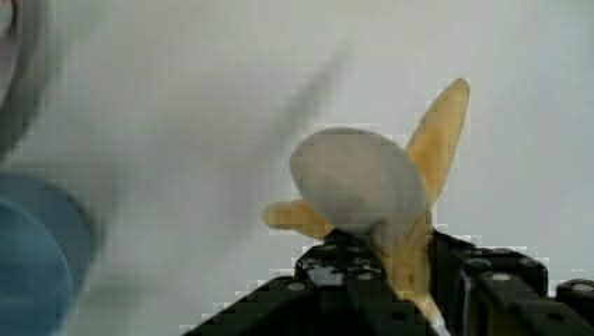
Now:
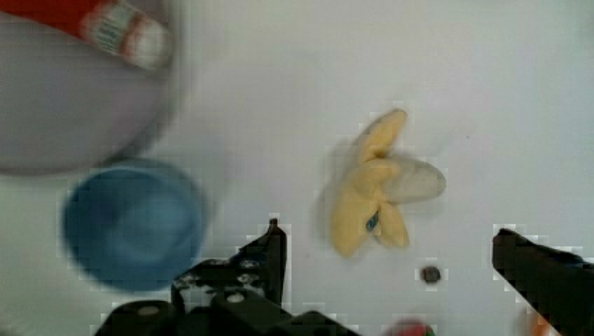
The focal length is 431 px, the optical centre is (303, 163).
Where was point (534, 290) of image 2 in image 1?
on the gripper
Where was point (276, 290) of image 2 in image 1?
on the gripper
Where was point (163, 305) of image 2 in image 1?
on the gripper
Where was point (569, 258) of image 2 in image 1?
on the gripper
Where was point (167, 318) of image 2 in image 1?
on the gripper
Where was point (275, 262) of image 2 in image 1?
on the gripper
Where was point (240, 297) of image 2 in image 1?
on the gripper
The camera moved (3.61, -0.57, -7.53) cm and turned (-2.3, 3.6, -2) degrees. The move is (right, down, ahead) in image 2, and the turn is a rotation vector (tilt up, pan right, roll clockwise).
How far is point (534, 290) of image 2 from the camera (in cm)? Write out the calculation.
Same point in image 1: it moves with the camera, so can't triangulate
Depth ≈ 14.2 cm
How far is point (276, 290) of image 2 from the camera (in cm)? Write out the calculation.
Same point in image 1: it moves with the camera, so can't triangulate
Depth ≈ 12.2 cm
